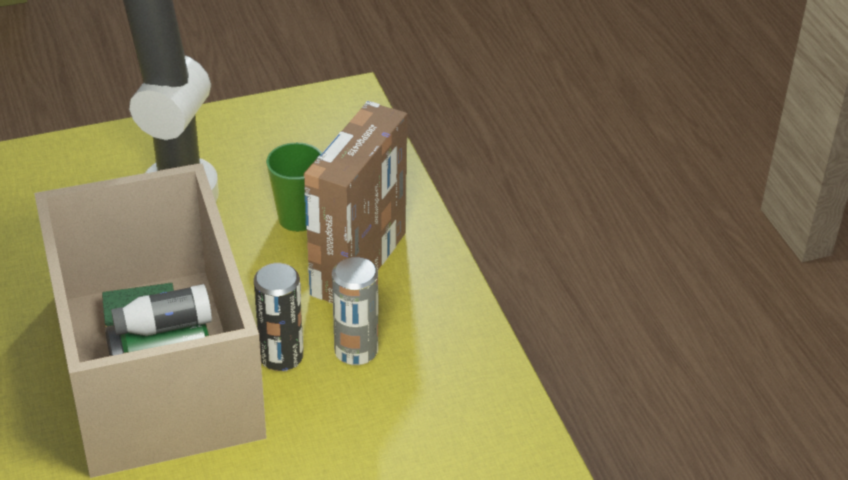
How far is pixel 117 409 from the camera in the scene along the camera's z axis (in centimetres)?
163.3

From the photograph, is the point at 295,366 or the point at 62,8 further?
the point at 62,8

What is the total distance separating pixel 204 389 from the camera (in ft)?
5.43

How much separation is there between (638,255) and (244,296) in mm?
1602

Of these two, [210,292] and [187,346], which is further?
[210,292]

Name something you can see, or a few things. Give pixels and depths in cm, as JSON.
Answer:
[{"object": "can", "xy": [355, 310], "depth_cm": 175.9}, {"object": "bottle", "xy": [163, 312], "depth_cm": 171.0}]

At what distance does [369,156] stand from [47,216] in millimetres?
380

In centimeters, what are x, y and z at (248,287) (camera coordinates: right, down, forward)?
(-22.1, 6.0, 192.1)

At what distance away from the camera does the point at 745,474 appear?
8.897 feet

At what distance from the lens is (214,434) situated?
5.598ft

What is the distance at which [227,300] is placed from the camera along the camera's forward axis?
68.76 inches

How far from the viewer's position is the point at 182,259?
190.9 cm

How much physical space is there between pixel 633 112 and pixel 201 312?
1956mm

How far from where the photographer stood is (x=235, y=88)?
353.4 cm

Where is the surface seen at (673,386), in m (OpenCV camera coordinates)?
(0.469, 0.276, 2.866)

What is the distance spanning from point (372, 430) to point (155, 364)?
0.28m

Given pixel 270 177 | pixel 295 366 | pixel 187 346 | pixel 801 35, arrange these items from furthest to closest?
pixel 801 35 → pixel 270 177 → pixel 295 366 → pixel 187 346

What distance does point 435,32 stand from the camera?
3720mm
